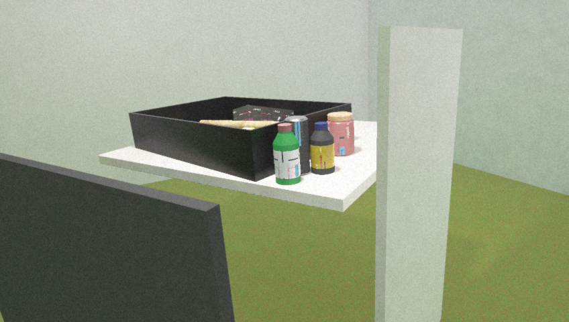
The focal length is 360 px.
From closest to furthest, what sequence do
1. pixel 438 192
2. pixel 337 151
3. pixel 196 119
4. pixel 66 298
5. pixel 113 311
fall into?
pixel 113 311, pixel 66 298, pixel 337 151, pixel 438 192, pixel 196 119

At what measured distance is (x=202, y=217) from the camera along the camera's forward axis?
1.225 ft

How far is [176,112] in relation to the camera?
1.293m

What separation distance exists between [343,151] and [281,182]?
9.51 inches

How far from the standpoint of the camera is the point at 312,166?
838 millimetres

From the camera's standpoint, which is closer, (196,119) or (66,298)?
(66,298)

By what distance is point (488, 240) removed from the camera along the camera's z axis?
1.970 metres

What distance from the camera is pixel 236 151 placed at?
0.832 metres

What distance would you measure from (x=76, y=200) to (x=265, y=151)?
1.320 ft

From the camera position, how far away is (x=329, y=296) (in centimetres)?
161.3

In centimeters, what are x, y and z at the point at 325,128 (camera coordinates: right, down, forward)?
(9.2, -7.4, 81.1)

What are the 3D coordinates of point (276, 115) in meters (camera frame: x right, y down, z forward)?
(-0.026, -0.145, 1.126)

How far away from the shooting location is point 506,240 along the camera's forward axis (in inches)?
77.04

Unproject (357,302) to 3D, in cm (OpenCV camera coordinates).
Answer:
(31.9, 62.1, 156.3)

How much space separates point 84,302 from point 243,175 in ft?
1.292

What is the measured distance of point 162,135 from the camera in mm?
1058

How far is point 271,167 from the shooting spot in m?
0.843

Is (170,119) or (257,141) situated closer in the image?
(257,141)

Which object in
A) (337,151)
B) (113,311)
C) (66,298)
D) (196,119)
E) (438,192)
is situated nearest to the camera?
(113,311)

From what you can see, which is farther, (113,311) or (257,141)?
(257,141)

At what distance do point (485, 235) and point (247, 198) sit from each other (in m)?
1.617

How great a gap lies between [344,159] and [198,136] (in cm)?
38.5

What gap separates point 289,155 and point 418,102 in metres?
0.290
